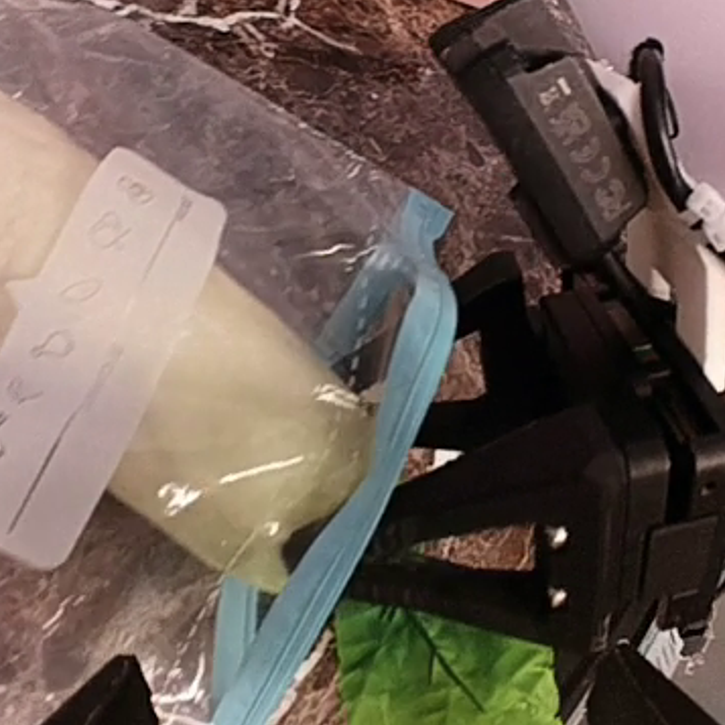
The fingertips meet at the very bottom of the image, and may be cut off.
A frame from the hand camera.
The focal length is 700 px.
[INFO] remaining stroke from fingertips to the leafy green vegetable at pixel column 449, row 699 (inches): 2.1
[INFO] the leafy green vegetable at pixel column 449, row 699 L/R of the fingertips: right
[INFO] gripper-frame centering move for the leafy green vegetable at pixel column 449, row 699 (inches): 0.9 to the right / 3.1 down
